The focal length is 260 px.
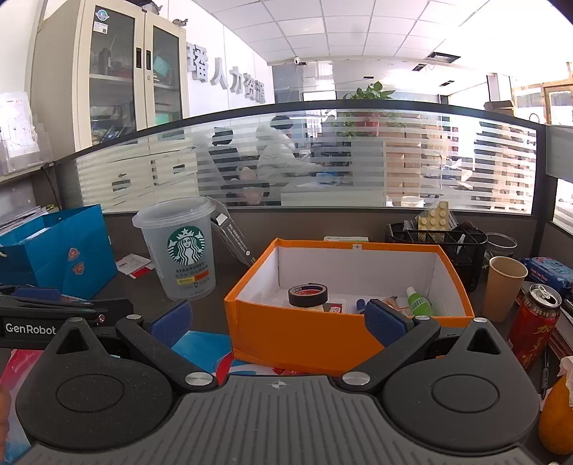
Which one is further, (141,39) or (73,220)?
(141,39)

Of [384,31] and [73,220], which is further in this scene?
[384,31]

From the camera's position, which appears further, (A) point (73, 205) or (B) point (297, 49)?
(B) point (297, 49)

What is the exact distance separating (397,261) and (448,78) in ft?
18.592

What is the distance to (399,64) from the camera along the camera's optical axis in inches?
157.09

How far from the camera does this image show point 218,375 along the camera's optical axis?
12.51 inches

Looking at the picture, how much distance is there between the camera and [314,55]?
3.944m

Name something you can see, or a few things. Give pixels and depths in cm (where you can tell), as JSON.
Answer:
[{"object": "green-capped bottle", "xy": [415, 300], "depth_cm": 38.4}, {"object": "orange box", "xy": [304, 332], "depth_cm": 28.1}, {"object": "paper cup", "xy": [505, 285]}, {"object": "black tape roll", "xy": [308, 294], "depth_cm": 36.0}, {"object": "orange bottle", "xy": [556, 419]}, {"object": "red can", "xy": [533, 332]}]

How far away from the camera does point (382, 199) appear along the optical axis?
518 mm

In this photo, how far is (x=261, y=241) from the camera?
60.9 cm

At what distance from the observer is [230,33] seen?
107.03 inches

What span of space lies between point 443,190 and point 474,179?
82 millimetres

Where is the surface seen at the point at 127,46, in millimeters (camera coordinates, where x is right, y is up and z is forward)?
(-680, 875, 847)

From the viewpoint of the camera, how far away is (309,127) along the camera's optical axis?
0.503 metres

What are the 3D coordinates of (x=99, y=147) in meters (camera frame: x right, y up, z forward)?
(-0.537, 0.273, 0.651)

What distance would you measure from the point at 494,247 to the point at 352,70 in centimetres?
507.6

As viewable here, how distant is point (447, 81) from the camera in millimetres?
3895

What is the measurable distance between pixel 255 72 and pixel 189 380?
14.706ft
